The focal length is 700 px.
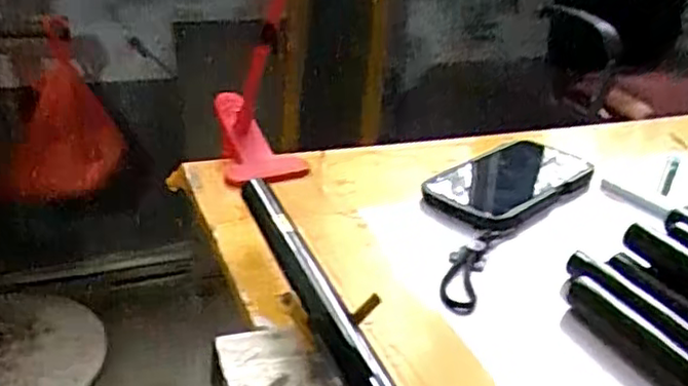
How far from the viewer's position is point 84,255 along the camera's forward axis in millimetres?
1517

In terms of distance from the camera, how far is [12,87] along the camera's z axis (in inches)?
53.44

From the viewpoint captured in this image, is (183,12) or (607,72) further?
(607,72)

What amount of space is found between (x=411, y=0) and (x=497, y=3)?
0.200m

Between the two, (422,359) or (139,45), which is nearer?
(422,359)

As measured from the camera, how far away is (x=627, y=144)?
0.666m

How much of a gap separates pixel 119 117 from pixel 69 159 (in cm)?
14.3

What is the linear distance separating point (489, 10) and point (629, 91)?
373 millimetres

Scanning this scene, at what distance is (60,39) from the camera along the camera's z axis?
1.294 meters

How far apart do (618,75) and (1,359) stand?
4.454 feet

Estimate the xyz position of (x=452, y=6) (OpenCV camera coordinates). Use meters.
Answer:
(0.273, -0.470, 1.764)

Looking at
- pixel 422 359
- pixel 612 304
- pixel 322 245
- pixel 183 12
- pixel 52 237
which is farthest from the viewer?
pixel 52 237

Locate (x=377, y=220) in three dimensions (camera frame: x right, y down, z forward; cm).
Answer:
(2.5, 2.1, 52.9)

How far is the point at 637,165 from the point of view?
0.638 meters

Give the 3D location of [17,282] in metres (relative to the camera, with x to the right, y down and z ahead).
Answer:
(-0.715, 0.197, 1.535)

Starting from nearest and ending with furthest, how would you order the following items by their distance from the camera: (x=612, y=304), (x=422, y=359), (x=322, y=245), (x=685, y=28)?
1. (x=422, y=359)
2. (x=612, y=304)
3. (x=322, y=245)
4. (x=685, y=28)

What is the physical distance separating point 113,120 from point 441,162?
1.032m

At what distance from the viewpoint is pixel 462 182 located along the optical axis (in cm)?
56.5

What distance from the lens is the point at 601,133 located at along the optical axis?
68.4 centimetres

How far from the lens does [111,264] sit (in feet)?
4.999

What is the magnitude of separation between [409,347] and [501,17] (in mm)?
1392

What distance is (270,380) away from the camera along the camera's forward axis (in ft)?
1.189

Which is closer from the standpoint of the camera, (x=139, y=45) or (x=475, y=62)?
(x=139, y=45)
